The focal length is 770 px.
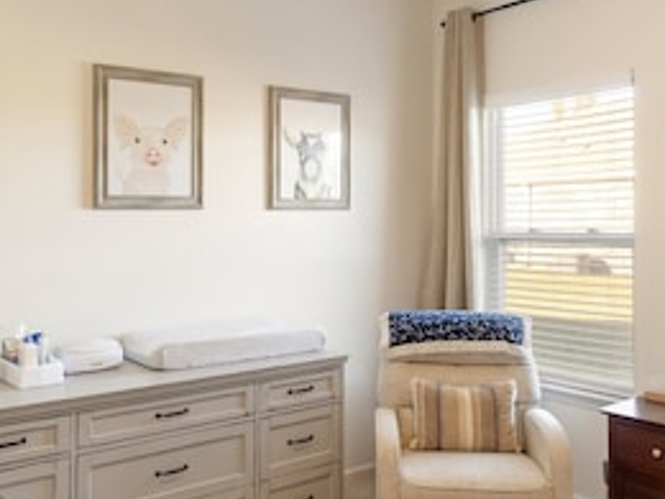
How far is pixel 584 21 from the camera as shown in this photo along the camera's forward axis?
11.8 feet

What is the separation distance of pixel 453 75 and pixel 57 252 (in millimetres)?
2264

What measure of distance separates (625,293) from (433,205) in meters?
1.14

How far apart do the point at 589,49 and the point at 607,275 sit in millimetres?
1073

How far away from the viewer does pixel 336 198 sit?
4.05 meters

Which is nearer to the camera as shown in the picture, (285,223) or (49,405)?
(49,405)

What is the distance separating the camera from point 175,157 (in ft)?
11.3

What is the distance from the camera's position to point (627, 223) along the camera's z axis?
11.6 ft

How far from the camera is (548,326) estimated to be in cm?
395

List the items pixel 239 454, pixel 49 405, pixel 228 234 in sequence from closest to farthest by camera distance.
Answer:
pixel 49 405
pixel 239 454
pixel 228 234

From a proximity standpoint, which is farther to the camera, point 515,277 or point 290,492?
point 515,277

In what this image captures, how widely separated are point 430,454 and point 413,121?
1959mm

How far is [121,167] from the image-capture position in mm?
3294

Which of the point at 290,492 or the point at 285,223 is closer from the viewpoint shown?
the point at 290,492

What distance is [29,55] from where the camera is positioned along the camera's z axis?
9.95 feet

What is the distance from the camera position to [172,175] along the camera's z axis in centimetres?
344

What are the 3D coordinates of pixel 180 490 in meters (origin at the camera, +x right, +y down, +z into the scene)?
(-0.58, 0.90, 2.95)

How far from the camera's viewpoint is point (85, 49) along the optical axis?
10.4 feet

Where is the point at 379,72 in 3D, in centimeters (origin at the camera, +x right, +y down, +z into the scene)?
(26, -99, 419)

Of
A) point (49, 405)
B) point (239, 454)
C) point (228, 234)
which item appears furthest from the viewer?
point (228, 234)

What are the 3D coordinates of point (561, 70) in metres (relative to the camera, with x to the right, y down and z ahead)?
(1.12, -0.89, 3.72)

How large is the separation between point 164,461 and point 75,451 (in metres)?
0.35

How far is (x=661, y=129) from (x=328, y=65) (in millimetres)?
1653
